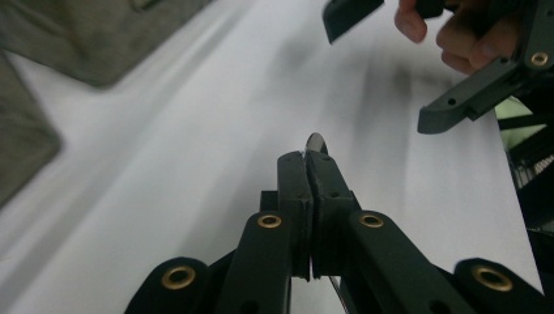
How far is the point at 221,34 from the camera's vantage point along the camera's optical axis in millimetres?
216

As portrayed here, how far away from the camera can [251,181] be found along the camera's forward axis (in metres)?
0.151

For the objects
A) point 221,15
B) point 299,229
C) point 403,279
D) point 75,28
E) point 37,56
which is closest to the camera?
point 403,279

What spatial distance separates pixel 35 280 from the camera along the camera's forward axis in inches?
4.20

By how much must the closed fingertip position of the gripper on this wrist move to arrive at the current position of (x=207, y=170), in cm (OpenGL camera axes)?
(-4.6, 0.0, -3.6)

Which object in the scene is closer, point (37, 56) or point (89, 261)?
point (89, 261)

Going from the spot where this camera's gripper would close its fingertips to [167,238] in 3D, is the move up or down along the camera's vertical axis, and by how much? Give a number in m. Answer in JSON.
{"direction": "down", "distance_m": 0.029}

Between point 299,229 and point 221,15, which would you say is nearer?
point 299,229

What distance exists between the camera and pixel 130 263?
117mm

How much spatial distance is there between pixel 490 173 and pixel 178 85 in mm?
219

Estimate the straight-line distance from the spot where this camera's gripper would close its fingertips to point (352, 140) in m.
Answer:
0.083

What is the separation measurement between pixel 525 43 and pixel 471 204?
0.098m

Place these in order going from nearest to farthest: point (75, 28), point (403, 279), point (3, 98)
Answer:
point (403, 279)
point (3, 98)
point (75, 28)

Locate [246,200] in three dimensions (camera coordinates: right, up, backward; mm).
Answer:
(-16, -22, -145)

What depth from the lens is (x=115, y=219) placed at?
0.125 meters

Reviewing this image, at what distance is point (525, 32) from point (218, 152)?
153 mm

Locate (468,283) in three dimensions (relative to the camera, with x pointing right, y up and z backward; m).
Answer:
(0.033, -0.021, -0.048)

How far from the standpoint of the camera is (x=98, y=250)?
0.117 m

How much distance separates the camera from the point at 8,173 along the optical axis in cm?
11.3

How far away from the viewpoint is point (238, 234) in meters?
0.134

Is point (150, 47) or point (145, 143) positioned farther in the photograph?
point (150, 47)

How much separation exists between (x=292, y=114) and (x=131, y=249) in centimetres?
11.8

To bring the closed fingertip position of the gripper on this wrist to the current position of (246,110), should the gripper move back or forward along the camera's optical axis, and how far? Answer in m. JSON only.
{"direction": "forward", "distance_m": 0.065}

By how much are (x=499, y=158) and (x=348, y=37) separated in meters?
0.154

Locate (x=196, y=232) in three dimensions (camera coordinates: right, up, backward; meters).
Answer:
(-0.037, -0.034, -0.130)

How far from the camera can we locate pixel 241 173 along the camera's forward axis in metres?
0.153

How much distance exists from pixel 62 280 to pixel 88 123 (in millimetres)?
78
